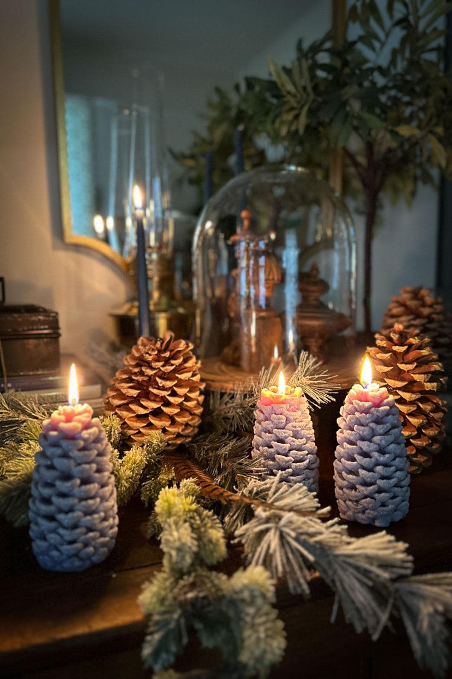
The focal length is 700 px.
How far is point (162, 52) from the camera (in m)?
0.968
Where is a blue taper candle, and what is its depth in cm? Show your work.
Location: (141, 268)
Endpoints: (135, 185), (145, 337)
Span in pixels = √((145 - 135)² + (337 - 185)²) = 152 px
Real span ≈ 16.3 cm
Depth = focal length × real span / span in pixels = 700 × 16.3 / 152 = 75.1 cm
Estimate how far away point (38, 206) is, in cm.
89.3
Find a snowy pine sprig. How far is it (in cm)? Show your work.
Location: (249, 393)
Endpoints: (206, 419), (328, 373)
Span in pixels = √((328 - 206)² + (419 - 373)²) = 130 px
Real span ≈ 13.0 cm
Depth = focal length × real span / span in pixels = 700 × 13.0 / 130 = 70.0 cm
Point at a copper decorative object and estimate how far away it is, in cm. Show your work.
Location: (252, 301)
Endpoints: (250, 212), (252, 371)
Span in pixels = √((252 - 250)² + (371 - 212)²) = 159 px
Real span ≈ 17.9 cm
Depth = focal length × real span / span in pixels = 700 × 17.9 / 159 = 78.8 cm
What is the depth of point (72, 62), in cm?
90.0
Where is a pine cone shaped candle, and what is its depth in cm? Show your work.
Location: (73, 492)
Endpoints: (71, 570), (76, 405)
Span in pixels = √((76 - 71)² + (570 - 405)²) = 165 px
Real span ≈ 12.7 cm
Depth = focal length × real span / span in pixels = 700 × 12.7 / 165 = 53.9 cm
